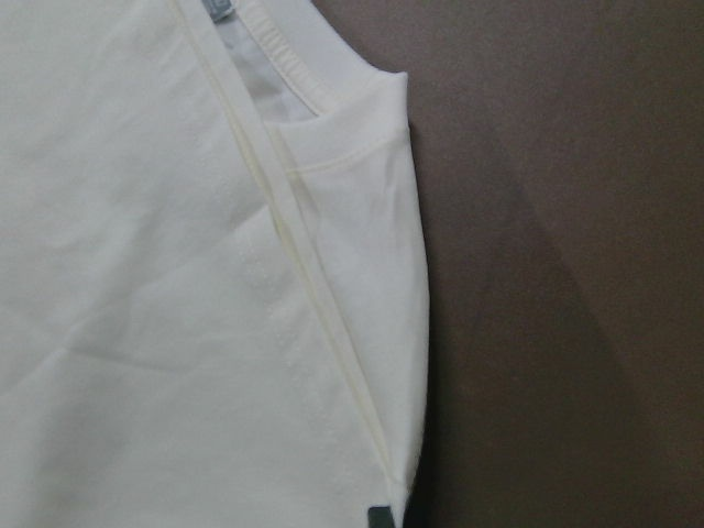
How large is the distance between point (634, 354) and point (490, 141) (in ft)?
0.303

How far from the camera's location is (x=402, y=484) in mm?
171

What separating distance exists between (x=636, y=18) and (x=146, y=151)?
0.202 meters

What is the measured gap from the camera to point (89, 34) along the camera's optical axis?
9.16 inches

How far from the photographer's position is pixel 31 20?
0.241m

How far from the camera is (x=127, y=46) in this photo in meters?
0.228

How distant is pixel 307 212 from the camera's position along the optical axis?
0.206m

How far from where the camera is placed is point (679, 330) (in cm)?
17.5

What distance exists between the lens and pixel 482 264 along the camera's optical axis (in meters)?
0.191

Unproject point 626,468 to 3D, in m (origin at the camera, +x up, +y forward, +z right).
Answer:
(-0.071, 0.176, 0.095)

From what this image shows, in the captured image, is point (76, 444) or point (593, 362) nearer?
point (593, 362)

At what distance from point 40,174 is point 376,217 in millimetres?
159

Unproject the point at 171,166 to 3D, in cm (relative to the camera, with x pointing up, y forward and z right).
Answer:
(4.1, 22.0, -7.9)

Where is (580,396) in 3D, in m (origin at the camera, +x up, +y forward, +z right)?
(-0.048, 0.180, 0.081)

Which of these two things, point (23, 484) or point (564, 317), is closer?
point (564, 317)

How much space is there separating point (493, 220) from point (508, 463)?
0.089 metres

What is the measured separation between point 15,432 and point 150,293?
0.290ft

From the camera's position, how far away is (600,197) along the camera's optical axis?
0.184 m

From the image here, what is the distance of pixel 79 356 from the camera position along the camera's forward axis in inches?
8.77

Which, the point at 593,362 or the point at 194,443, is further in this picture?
the point at 194,443
